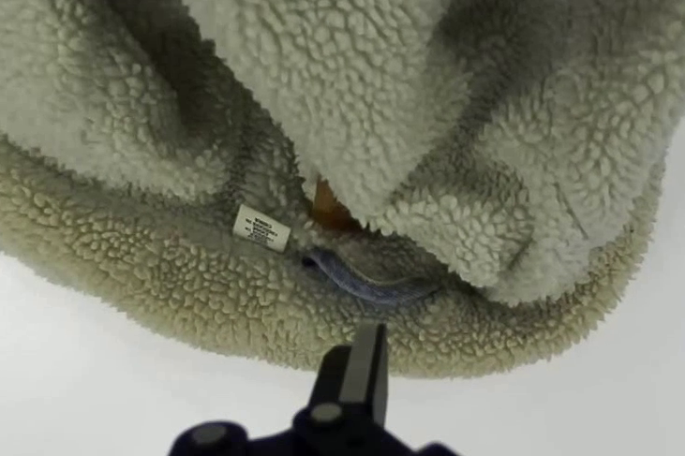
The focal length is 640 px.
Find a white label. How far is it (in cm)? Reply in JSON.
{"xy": [260, 227], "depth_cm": 29.8}
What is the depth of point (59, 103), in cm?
23.6
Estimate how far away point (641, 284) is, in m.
0.352
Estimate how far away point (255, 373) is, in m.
0.358
